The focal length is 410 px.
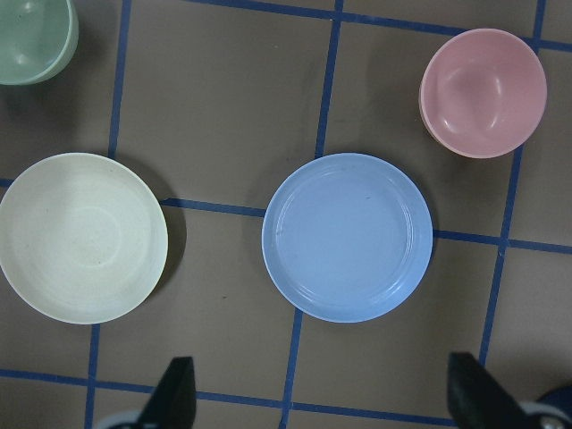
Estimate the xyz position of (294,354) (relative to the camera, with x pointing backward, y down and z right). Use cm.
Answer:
(-52.2, 18.0, 0.4)

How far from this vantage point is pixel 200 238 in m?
0.507

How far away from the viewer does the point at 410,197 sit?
491mm

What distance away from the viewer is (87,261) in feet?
1.641

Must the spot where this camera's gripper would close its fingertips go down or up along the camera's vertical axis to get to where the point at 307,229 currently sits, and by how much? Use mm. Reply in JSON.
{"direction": "up", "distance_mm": 39}

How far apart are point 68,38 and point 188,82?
0.425 feet

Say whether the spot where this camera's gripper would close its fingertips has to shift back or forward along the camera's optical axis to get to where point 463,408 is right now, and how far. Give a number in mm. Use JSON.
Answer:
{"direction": "back", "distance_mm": 26}

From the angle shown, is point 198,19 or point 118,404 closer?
point 198,19

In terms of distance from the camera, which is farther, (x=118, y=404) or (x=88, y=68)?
(x=118, y=404)

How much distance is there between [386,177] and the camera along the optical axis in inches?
19.36

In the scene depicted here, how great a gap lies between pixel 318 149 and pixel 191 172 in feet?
0.512

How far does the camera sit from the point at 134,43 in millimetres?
486

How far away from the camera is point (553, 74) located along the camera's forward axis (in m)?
0.498

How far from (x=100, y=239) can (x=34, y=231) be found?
79 mm

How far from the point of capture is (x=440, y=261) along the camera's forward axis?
20.28 inches

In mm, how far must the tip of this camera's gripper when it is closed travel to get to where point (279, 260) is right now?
342

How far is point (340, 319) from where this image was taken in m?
0.498

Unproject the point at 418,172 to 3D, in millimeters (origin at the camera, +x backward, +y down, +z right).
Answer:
(-506, -48, 156)

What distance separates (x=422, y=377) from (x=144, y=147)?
0.451 metres

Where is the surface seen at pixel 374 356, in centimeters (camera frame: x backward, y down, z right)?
(-52.3, 18.3, 10.5)

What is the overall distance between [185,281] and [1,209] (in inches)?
8.83

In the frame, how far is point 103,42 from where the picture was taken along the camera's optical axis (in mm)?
485

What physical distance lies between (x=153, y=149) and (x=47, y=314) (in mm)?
231

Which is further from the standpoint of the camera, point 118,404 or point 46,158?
point 118,404

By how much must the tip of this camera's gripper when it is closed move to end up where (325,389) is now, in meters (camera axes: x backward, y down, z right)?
(-0.366, 0.166, 0.033)
